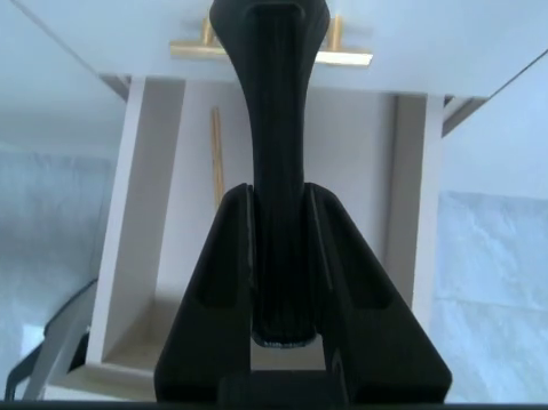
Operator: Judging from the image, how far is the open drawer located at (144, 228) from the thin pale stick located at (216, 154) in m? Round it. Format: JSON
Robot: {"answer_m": 0.16}
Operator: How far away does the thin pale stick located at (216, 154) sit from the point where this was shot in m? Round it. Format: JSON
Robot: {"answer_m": 0.57}
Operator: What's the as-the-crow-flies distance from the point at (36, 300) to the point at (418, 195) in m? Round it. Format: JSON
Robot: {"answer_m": 1.01}
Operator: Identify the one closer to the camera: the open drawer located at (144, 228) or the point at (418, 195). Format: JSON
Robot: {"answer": "point at (418, 195)"}
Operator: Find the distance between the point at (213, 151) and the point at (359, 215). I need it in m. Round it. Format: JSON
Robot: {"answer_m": 0.24}
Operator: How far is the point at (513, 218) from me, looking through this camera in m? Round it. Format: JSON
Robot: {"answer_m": 0.91}
